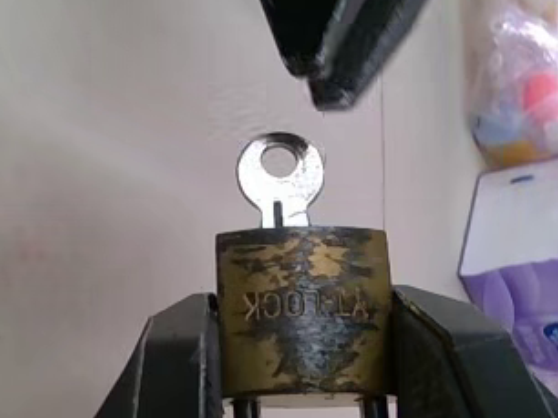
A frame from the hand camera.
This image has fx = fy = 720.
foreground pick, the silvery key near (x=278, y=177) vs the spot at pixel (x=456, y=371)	spot at pixel (x=456, y=371)
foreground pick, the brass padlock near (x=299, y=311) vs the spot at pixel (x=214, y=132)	brass padlock near (x=299, y=311)
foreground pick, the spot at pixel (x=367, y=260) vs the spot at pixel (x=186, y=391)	spot at pixel (x=186, y=391)
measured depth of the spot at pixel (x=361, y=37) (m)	0.103
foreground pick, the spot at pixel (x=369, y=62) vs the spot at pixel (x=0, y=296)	spot at pixel (x=369, y=62)
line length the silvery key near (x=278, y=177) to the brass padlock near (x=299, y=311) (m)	0.021
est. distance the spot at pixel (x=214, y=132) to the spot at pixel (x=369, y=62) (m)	0.133
